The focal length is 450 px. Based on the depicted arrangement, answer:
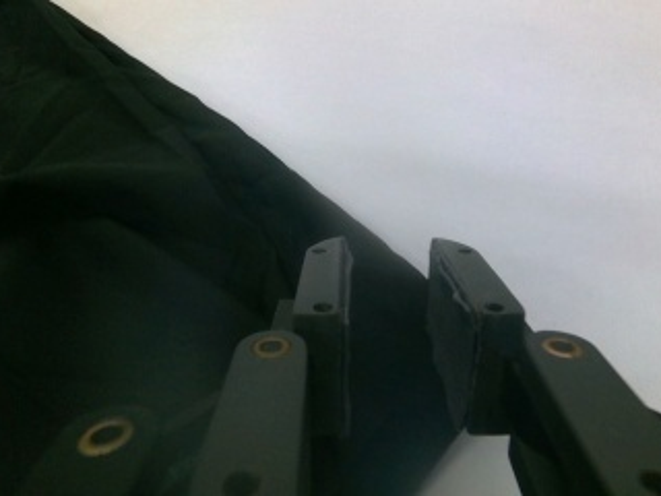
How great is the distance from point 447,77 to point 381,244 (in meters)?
0.10

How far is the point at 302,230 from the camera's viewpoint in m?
0.15

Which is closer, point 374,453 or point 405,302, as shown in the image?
point 374,453

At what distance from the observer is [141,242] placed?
0.15 meters

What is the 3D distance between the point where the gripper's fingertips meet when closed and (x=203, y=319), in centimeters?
5.4

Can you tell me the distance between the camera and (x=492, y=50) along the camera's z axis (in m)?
0.20

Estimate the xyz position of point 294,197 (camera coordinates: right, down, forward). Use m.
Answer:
(-0.012, -0.017, 0.154)

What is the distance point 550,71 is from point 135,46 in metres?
0.18

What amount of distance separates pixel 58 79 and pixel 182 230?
10.1 cm

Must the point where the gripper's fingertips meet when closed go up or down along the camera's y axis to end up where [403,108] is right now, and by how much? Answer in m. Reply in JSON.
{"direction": "up", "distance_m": 0.065}

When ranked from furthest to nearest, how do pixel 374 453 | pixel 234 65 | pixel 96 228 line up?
pixel 234 65 > pixel 96 228 > pixel 374 453

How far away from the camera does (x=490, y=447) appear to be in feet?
0.36

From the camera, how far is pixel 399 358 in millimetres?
117

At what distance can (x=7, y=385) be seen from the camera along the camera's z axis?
0.12m

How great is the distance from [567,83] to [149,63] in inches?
7.13

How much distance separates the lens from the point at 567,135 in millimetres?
172

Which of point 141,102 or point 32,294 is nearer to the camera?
point 32,294

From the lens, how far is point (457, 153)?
6.65 inches

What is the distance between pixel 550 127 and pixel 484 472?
0.432ft

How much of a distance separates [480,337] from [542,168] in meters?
0.12

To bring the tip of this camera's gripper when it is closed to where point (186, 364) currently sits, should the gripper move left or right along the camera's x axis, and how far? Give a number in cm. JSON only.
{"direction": "left", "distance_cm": 5.1}

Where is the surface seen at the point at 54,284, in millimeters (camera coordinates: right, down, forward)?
(-84, 11, 140)

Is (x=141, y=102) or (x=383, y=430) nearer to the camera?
(x=383, y=430)

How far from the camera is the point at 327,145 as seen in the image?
0.17 m

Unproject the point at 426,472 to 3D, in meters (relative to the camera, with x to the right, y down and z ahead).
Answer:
(0.021, 0.049, 0.097)

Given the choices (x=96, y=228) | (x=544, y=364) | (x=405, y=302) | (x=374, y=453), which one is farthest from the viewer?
(x=96, y=228)

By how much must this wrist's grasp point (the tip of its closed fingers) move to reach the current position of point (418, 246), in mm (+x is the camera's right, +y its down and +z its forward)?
(16, -9, 36)
